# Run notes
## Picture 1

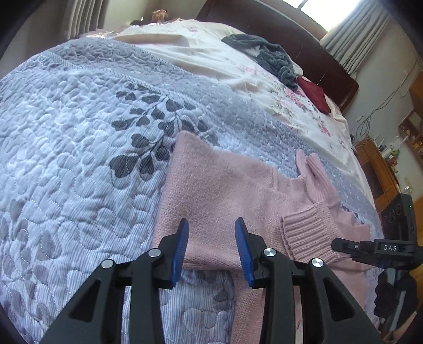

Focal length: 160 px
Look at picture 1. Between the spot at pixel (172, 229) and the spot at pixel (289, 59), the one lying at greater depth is the spot at pixel (289, 59).
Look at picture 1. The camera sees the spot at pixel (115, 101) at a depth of 18.4 centimetres.
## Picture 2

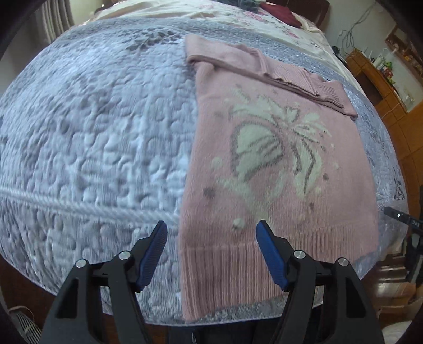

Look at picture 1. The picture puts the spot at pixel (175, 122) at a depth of 20.5 centimetres.
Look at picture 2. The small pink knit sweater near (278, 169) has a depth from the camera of 19.0 centimetres.
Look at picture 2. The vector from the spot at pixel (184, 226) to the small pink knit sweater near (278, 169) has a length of 13.0 centimetres.
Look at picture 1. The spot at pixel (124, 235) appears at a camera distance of 11.9 centimetres.
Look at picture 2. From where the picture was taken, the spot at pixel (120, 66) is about 20.2 centimetres away.
